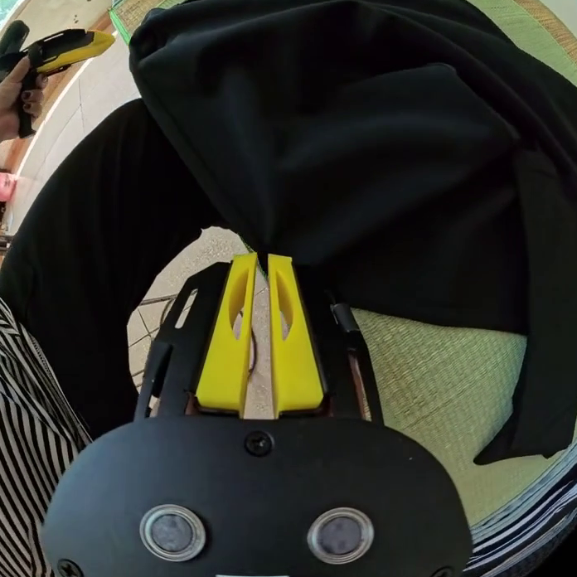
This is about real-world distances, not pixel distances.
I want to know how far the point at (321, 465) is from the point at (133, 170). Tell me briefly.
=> Approximately 11.4 inches.
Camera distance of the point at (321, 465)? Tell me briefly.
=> Roughly 1.8 inches.
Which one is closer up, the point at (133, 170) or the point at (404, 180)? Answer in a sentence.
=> The point at (404, 180) is closest.
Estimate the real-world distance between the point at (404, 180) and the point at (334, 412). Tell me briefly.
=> Around 6.5 inches, point to point.
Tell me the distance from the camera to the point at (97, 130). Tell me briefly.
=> Approximately 6.5 inches.
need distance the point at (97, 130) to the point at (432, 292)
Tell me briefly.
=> Best guess: 14.9 inches.
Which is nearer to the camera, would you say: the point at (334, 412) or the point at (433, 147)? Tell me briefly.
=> Closer: the point at (334, 412)
